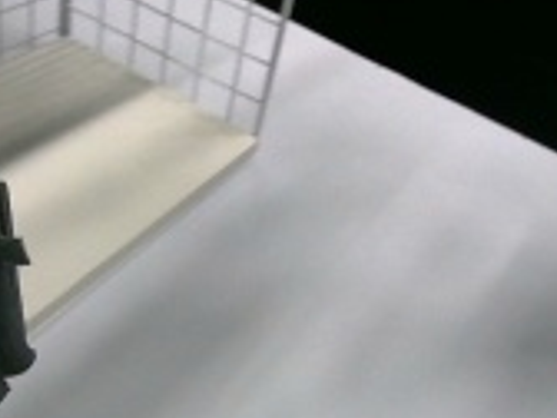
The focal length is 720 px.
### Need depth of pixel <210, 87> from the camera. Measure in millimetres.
483 millimetres, roughly.

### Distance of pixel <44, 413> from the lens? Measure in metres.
Around 0.29 metres.

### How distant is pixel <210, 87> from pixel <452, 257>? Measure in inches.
About 8 inches.

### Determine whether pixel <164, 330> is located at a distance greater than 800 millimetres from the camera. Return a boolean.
false

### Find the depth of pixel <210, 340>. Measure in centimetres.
I'd estimate 33 centimetres.

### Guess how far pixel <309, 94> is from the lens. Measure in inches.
Maybe 20 inches.

